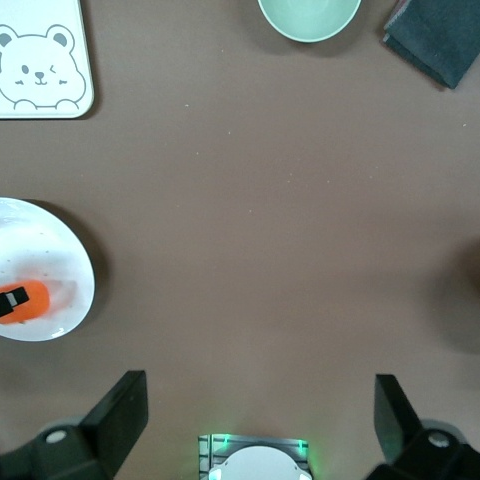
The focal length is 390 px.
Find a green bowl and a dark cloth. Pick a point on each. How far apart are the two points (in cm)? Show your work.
Green bowl: at (310, 15), depth ≈ 47.2 cm
Dark cloth: at (446, 30), depth ≈ 46.4 cm
Difference in the image plane ≈ 16.6 cm
Depth difference = 47.2 - 46.4 = 0.8 cm
Total distance = √(difference in the image plane² + depth difference²) = √(16.6² + 0.8²) = 16.6 cm
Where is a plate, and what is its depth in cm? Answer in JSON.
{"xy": [29, 268], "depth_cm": 57.6}
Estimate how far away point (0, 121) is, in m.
0.519
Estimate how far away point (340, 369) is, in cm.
63.7
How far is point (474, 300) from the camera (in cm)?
59.5
